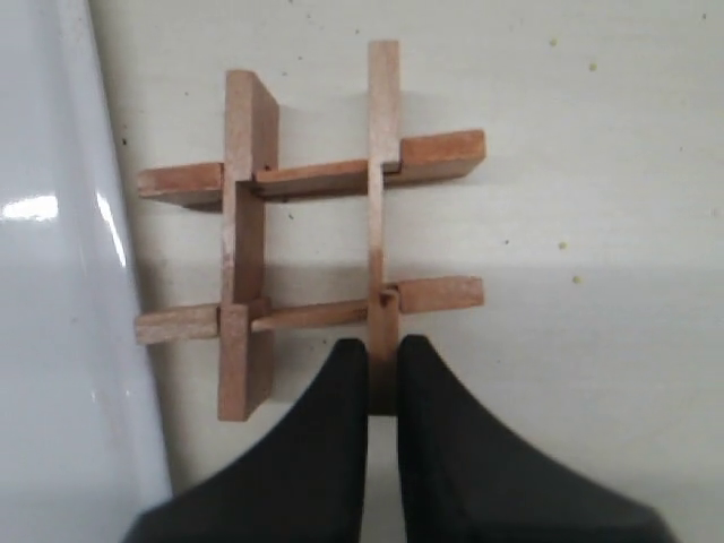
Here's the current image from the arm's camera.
* **the surface at (19,279) camera depth (cm):** 14.3
* **the surface at (19,279)–the surface at (568,311) distance (cm):** 13.9
* **the surface at (291,216) depth estimate (cm):** 14.3
* **the surface at (603,207) distance from viewpoint (cm):** 14.2
* **dist the surface at (617,456) to the surface at (708,385) (cm):** 2.9
* **the surface at (617,456) camera distance (cm):** 14.0
* **the surface at (708,385) camera depth (cm):** 14.0
